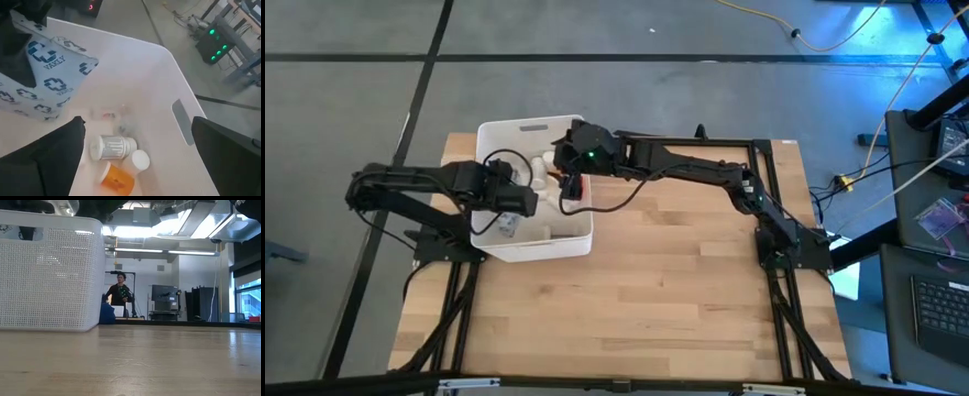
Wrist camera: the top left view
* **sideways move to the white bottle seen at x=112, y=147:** 1.3 inches to the left.
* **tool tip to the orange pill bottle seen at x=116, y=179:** 10.8 inches.
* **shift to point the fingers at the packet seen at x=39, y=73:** 4.1 inches to the left; 0.5 inches up.
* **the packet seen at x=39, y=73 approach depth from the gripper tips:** 3.7 inches.
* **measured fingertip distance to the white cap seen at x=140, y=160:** 10.1 inches.
